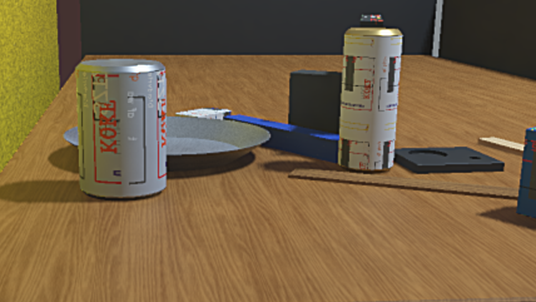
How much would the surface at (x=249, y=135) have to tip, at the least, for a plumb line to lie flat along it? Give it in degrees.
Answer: 55°
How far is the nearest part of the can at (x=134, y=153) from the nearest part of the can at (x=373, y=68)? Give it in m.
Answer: 0.183 m
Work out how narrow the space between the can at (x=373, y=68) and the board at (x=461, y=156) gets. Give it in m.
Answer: 0.014 m
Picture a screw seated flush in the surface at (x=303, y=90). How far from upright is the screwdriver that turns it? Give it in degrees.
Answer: 90°
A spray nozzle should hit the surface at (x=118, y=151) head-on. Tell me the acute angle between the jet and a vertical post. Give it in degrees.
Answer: 90°
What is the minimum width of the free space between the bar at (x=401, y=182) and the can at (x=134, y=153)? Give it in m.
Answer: 0.120 m
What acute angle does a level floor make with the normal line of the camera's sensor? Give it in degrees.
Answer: 12°
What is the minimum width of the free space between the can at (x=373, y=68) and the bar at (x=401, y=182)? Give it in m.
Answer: 0.011 m
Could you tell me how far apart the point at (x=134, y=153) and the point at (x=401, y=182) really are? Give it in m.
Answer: 0.244 m
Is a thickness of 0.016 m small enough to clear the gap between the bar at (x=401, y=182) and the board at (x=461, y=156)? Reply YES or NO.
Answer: YES
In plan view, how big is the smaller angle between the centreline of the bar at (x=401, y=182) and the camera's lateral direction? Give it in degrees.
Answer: 17°
